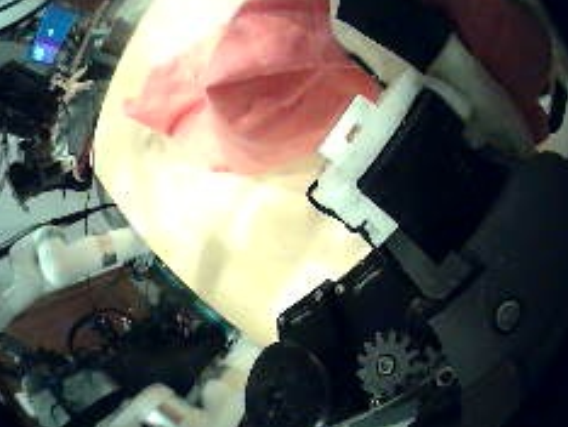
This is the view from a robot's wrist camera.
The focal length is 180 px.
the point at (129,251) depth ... 15.9 in.
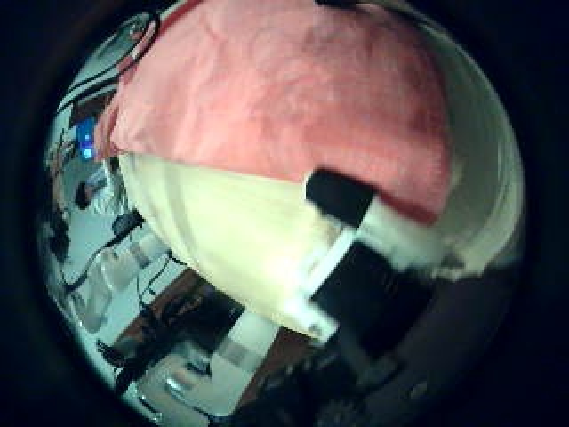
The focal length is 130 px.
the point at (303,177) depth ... 2.9 in.
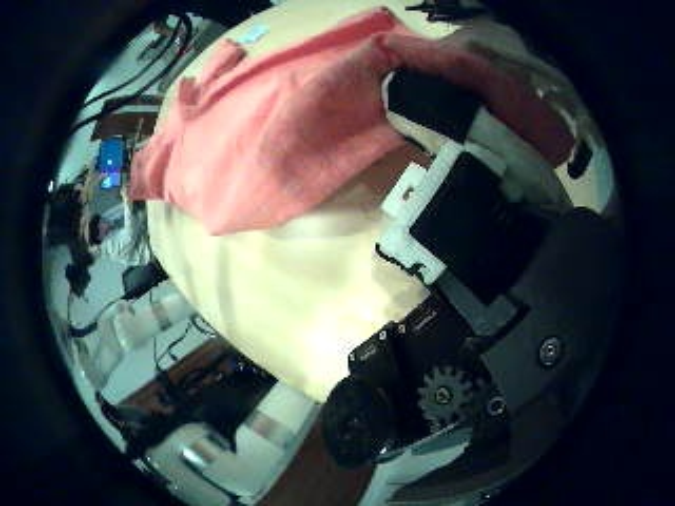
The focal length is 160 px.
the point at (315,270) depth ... 5.9 in.
